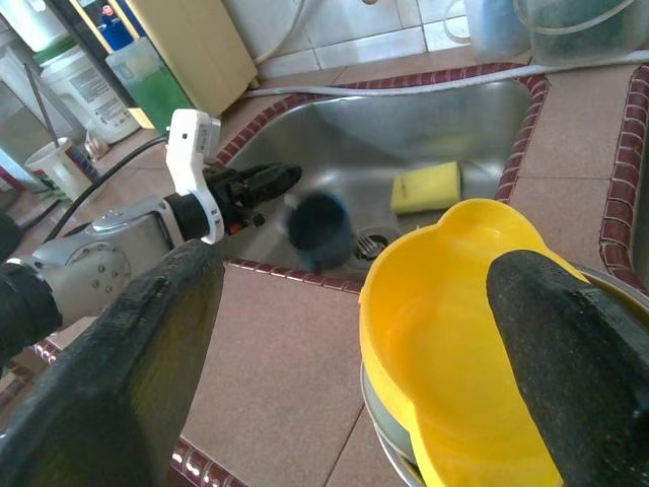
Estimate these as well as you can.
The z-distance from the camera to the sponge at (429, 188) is 22 in.
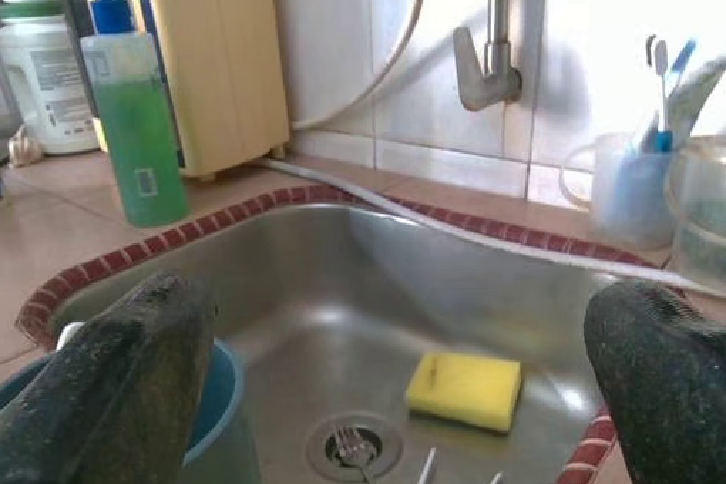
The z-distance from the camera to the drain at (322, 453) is 20 in.
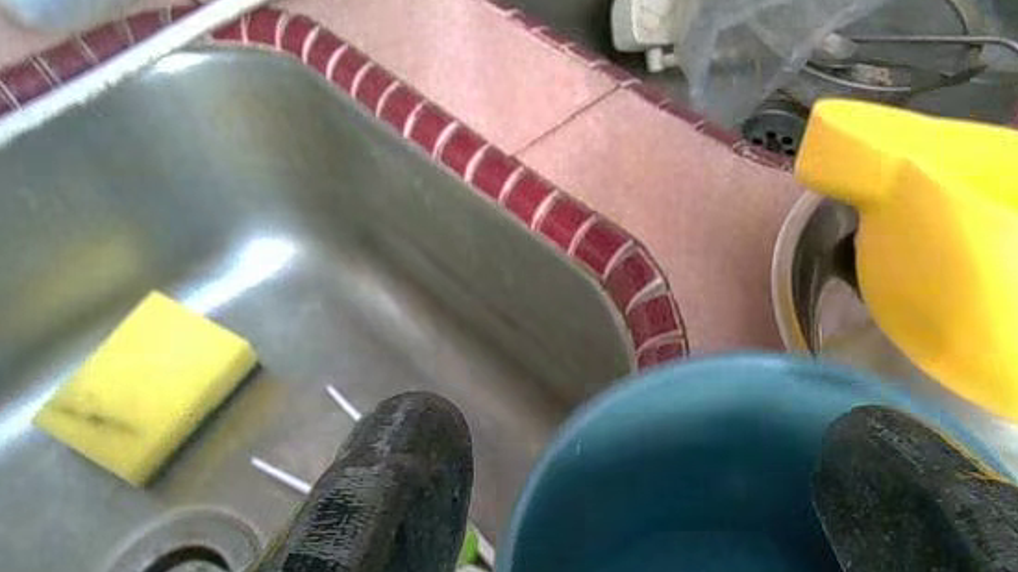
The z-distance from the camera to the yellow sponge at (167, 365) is 16 in.
